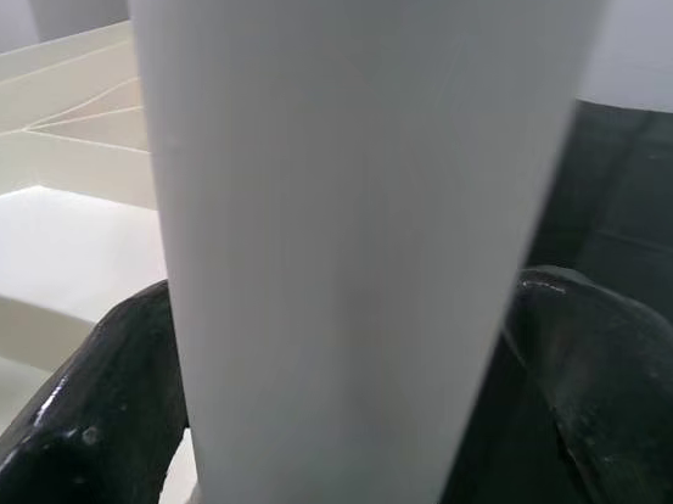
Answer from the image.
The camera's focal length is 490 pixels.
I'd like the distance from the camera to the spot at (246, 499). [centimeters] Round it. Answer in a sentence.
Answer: The spot at (246, 499) is at a depth of 7 cm.
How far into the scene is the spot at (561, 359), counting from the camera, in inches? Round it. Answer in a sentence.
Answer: The spot at (561, 359) lies at roughly 3 in from the camera.
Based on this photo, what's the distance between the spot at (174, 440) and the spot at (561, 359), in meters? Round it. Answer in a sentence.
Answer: As the crow flies, the spot at (174, 440) to the spot at (561, 359) is 0.06 m.
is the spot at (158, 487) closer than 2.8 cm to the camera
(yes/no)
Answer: no
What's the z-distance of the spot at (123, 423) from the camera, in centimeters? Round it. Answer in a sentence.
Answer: The distance from the camera to the spot at (123, 423) is 6 cm.
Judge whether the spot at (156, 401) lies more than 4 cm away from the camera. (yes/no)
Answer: yes
